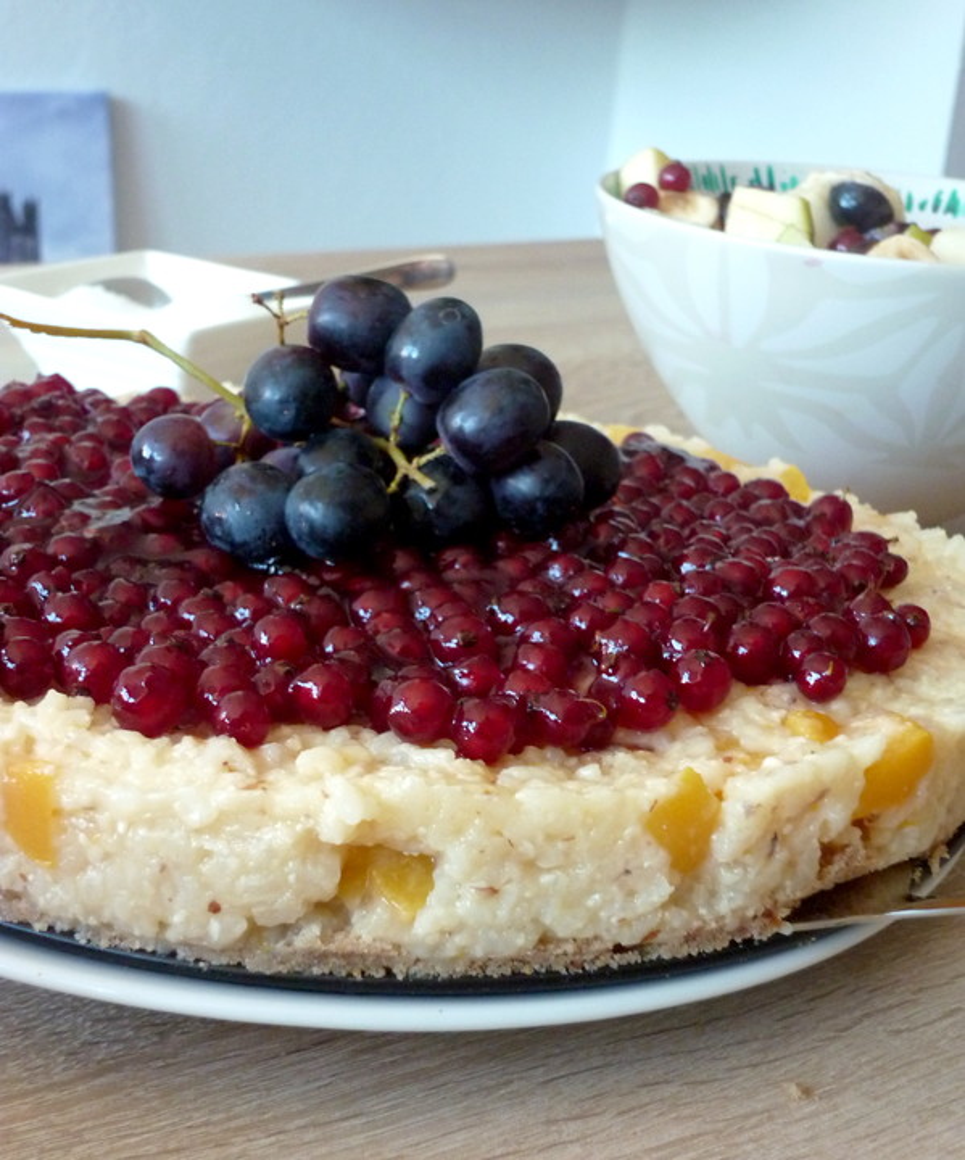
Operator: Judging by the image, how wide do you think the peach chunk at [685, 820] is?
1. 5.3 centimeters 2. 1.2 centimeters 3. 11.1 centimeters 4. 2.5 centimeters
Robot: 2
Operator: Please give distance of the metal spoon handle at [392, 273] from the apple slice at [769, 216].
1. 24.5 centimeters 2. 13.6 centimeters 3. 7.6 centimeters
Robot: 2
Operator: Quick check: the single dark grape at [493, 419] wider than 0.9 centimeters?
1. No 2. Yes
Robot: 2
Operator: Estimate the camera's range to the dark grape cluster at [382, 435].
1. 76.4 centimeters 2. 41.5 centimeters
Robot: 2
Operator: what is distance of the metal spoon handle at [392, 273] to the camera
1. 62.0 centimeters 2. 115.7 centimeters 3. 33.2 centimeters 4. 17.8 centimeters
Robot: 1
